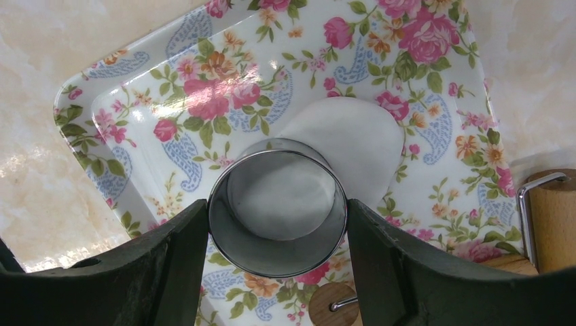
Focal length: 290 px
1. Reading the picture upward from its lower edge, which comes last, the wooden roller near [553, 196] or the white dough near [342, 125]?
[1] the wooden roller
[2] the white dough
[2]
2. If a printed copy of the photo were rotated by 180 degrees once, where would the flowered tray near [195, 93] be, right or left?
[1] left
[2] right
[2]
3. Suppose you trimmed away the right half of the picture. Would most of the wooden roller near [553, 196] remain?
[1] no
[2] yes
[1]
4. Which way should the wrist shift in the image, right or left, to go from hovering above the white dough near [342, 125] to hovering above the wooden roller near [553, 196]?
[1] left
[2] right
[2]
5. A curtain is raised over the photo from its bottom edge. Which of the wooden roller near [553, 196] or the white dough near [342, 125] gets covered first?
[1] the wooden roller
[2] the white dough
[1]
